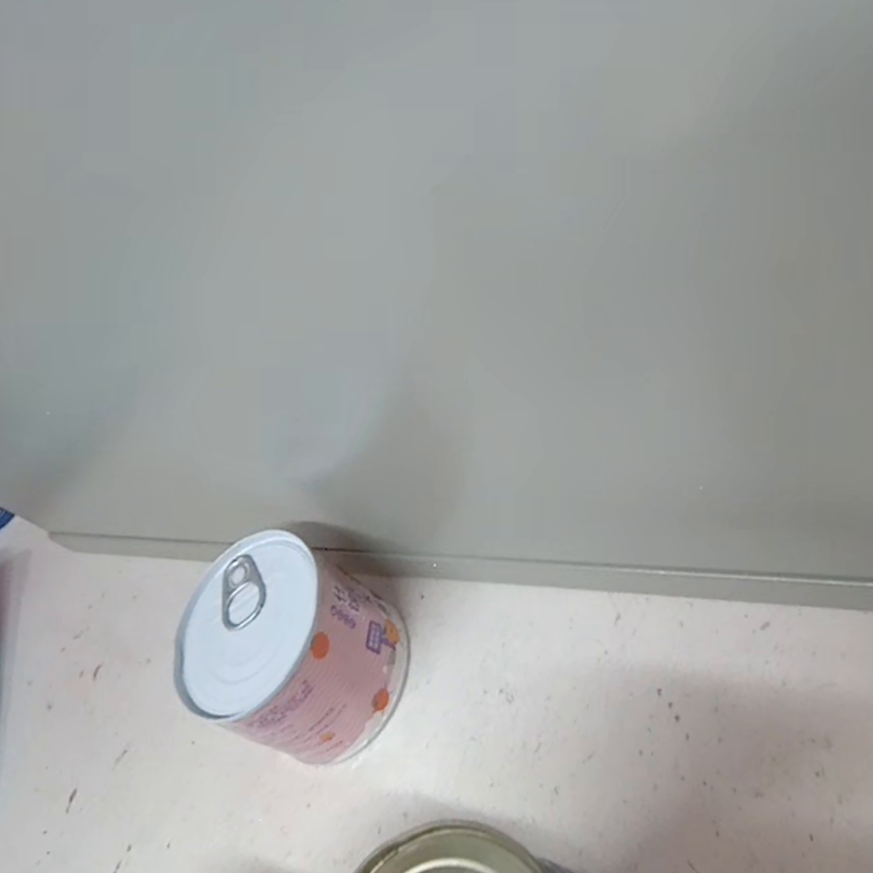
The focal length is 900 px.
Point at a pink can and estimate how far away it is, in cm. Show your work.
Pixel: (287, 638)
Edge pixels: (196, 593), (389, 713)
Size in pixels = √((389 - 196)² + (713 - 593)²) = 227 px
True size ≈ 9.3 cm
Depth = focal length · true size / size in pixels = 900 · 9.3 / 227 = 36.9 cm
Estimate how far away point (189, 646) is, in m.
0.37
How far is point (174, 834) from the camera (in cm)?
40.7
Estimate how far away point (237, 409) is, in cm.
30.2
